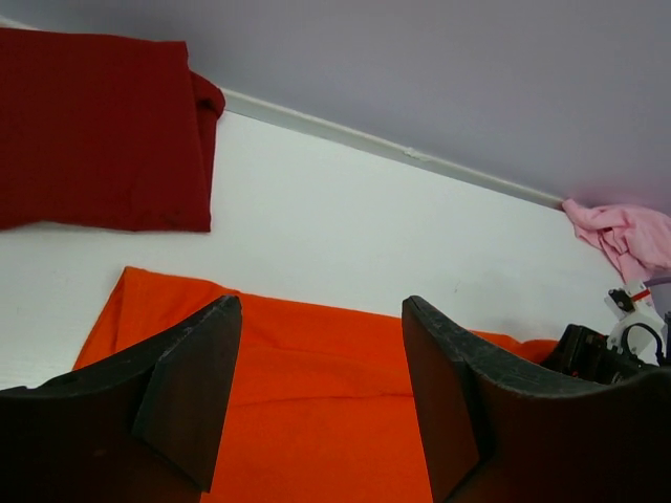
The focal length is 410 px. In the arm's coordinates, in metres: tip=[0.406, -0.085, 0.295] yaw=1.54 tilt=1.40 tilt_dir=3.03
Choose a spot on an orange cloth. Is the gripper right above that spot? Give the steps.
Orange cloth: pixel (320, 429)
Going straight down, the gripper lands at: (208, 407)
Error right in the picture ≈ 0.110 m
Error up in the picture ≈ -0.014 m
Picture right, in the arm's axes = (cos(yaw), sin(yaw)) = (cos(1.54), sin(1.54)) = (0.031, 1.000)
Picture up, in the arm's axes = (-sin(yaw), cos(yaw)) = (-1.000, 0.031)
Move = error right × picture right + error up × picture up = 0.110 × (0.031, 1.000) + (-0.014) × (-1.000, 0.031) = (0.017, 0.110) m
Target = tip + move = (0.406, -0.085) + (0.017, 0.110) = (0.423, 0.025) m
Length of the move = √(0.017² + 0.110²) = 0.111 m
Lined up (within 0.02 m)? 0.111 ≥ 0.02, so no
